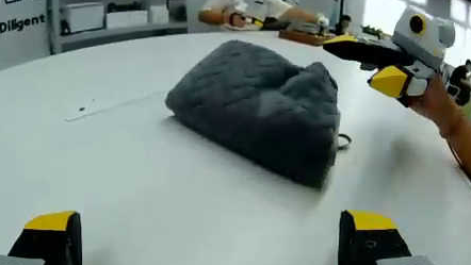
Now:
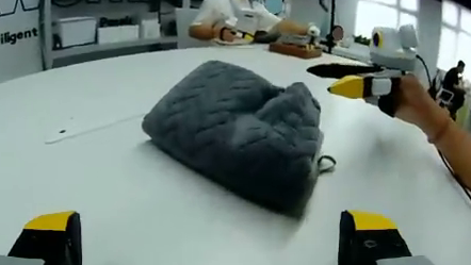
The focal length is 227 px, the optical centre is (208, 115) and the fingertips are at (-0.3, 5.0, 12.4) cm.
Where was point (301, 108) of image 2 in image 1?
[321, 85]
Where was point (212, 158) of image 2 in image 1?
[239, 130]
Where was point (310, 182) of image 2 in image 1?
[332, 154]
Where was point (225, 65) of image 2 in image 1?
[246, 45]
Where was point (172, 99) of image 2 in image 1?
[196, 75]
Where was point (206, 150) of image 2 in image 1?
[233, 123]
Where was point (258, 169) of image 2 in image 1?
[284, 141]
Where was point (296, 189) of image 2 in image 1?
[321, 158]
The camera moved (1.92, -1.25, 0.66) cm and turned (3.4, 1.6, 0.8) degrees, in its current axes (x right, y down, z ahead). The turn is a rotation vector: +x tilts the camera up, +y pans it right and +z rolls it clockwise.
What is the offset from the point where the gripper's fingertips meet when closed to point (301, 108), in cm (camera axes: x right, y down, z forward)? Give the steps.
Same point in image 1: (321, 85)
Lens distortion: too large to triangulate
Estimated depth ≈ 21.0 cm
Right of the camera ≈ 9.2 cm
Down from the camera ≈ -0.7 cm
From the fingertips = (right, down, depth) − fingertips = (9.2, -0.7, 21.0) − (-0.3, 5.0, 12.4) = (9.5, -5.7, 8.6) cm
Between the fingers? no
